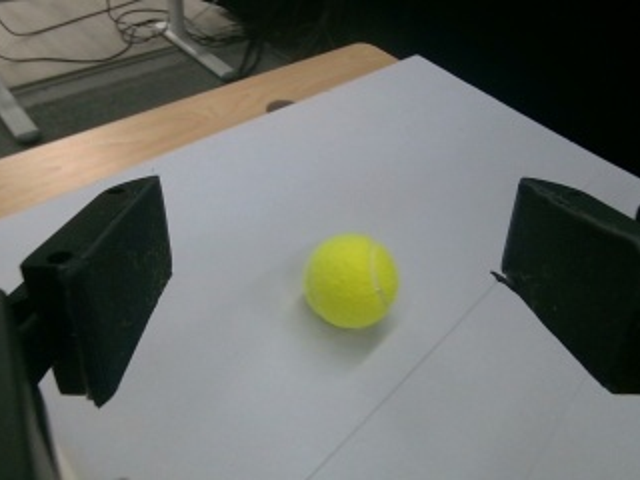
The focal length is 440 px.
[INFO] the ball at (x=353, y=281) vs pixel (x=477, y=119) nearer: ball at (x=353, y=281)
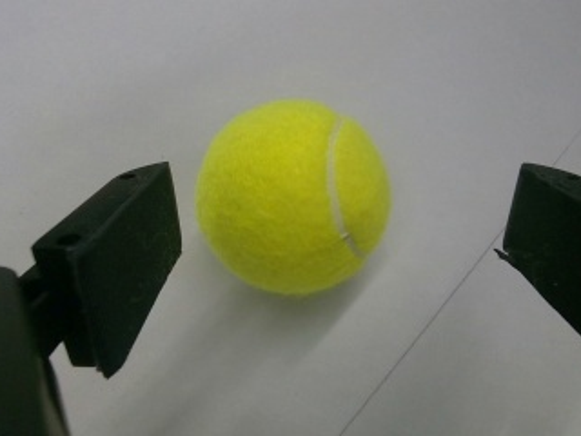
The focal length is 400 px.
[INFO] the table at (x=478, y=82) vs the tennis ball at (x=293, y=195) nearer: tennis ball
